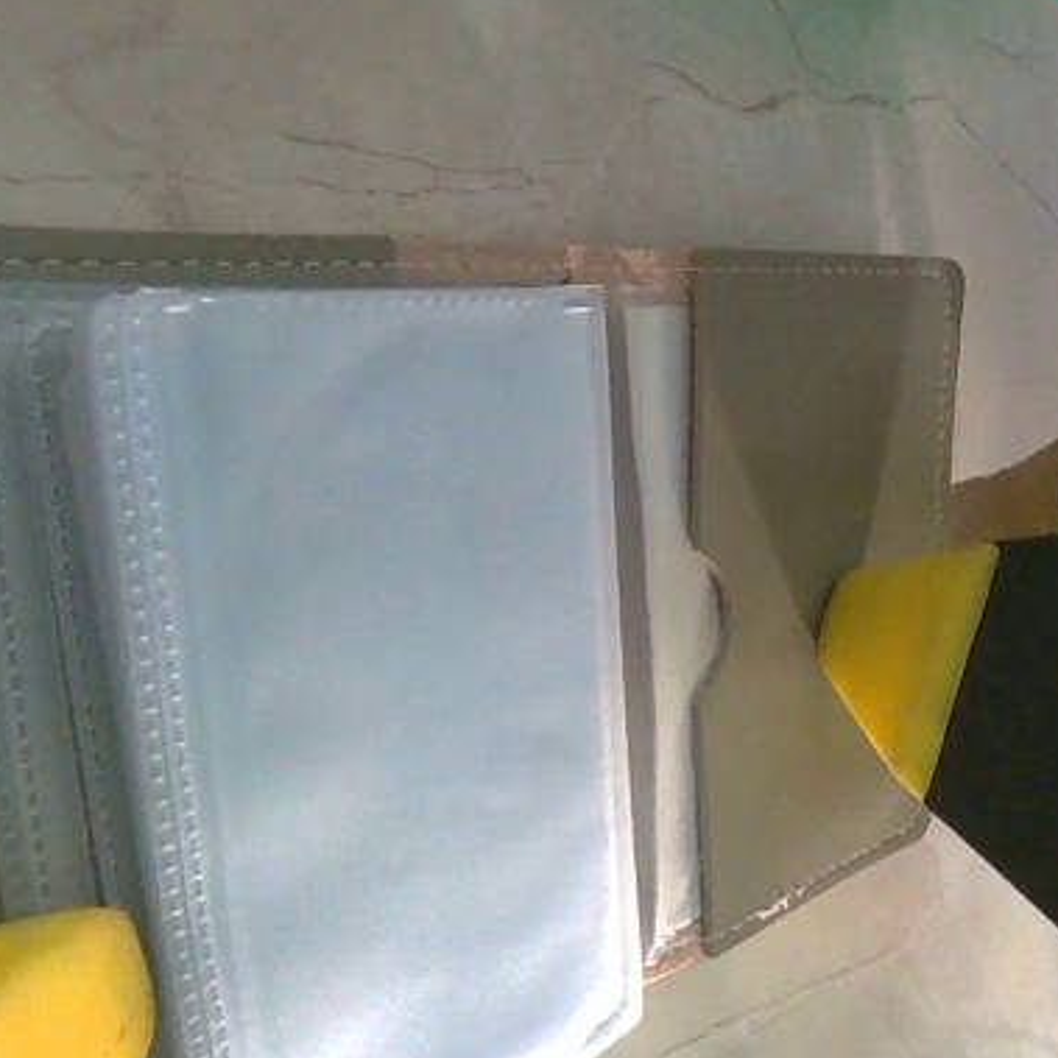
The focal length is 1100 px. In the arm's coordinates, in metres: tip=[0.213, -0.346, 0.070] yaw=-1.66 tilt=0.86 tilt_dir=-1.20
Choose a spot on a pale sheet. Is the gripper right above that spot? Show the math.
Pale sheet: pixel (676, 632)
Where the gripper would land: (447, 855)
Offset right in the picture ≈ 0.047 m
Offset up in the picture ≈ 0.017 m
Picture right, in the arm's axes = (cos(yaw), sin(yaw)) = (cos(-1.66), sin(-1.66)) = (-0.089, -0.996)
Picture up, in the arm's axes = (-sin(yaw), cos(yaw)) = (0.996, -0.089)
Move = offset right × picture right + offset up × picture up = 0.047 × (-0.089, -0.996) + 0.017 × (0.996, -0.089) = (0.013, -0.048) m
New position = tip + move = (0.213, -0.346) + (0.013, -0.048) = (0.226, -0.394) m
Length of the move = √(0.013² + (-0.048)²) = 0.050 m
Lined up (within 0.02 m)? 0.050 ≥ 0.02, so no
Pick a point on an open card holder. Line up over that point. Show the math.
Open card holder: pixel (824, 436)
Where the gripper would land: (447, 855)
Offset right in the picture ≈ 0.077 m
Offset up in the picture ≈ 0.044 m
Picture right, in the arm's axes = (cos(yaw), sin(yaw)) = (cos(-1.66), sin(-1.66)) = (-0.089, -0.996)
Picture up, in the arm's axes = (-sin(yaw), cos(yaw)) = (0.996, -0.089)
Move = offset right × picture right + offset up × picture up = 0.077 × (-0.089, -0.996) + 0.044 × (0.996, -0.089) = (0.037, -0.081) m
New position = tip + move = (0.213, -0.346) + (0.037, -0.081) = (0.250, -0.427) m
Length of the move = √(0.037² + (-0.081)²) = 0.089 m
Lined up before the move (within 0.02 m)? 0.089 ≥ 0.02, so no
